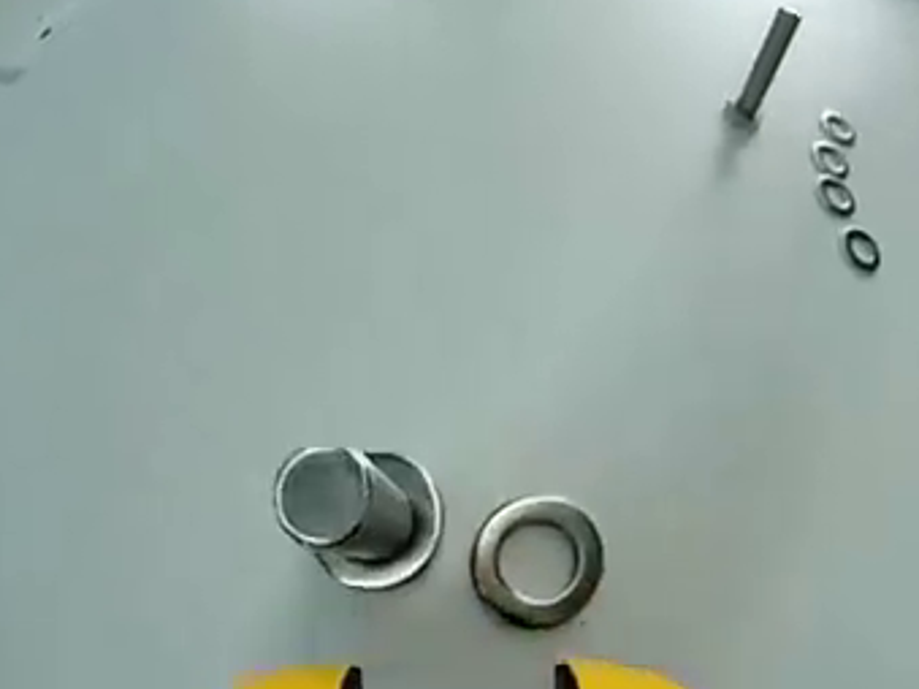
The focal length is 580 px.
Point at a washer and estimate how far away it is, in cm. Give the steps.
Position in the image: (543, 511)
Edges: (473, 562), (603, 562)
Apparent size = 603 - 473 = 130 px
Actual size: about 3.6 cm
Depth = focal length * actual size / apparent size = 580 * 3.6 / 130 = 16.1 cm
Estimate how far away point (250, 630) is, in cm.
15.2
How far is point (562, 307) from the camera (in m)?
0.174
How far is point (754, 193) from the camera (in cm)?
18.4
